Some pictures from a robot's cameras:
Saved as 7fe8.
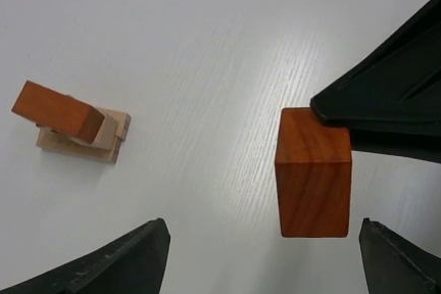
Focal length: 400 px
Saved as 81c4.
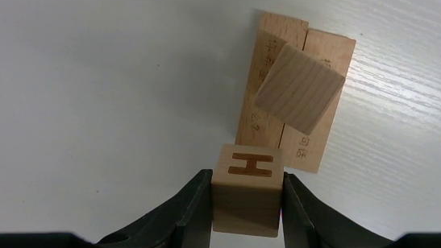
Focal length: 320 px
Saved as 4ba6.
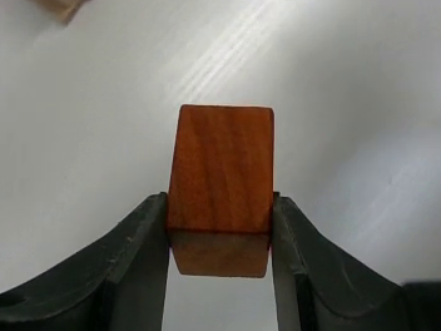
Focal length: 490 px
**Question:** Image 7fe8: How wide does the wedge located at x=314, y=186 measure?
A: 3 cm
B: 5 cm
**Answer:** A

